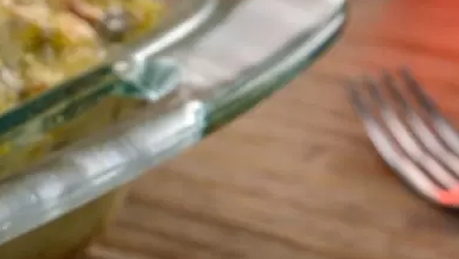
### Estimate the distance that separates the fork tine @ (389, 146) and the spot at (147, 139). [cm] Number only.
12.1

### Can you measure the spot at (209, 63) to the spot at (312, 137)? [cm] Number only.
9.5

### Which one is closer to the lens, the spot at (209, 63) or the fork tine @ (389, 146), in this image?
spot at (209, 63)

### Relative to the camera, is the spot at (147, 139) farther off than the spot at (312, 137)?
no

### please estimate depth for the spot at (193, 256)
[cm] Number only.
40.1

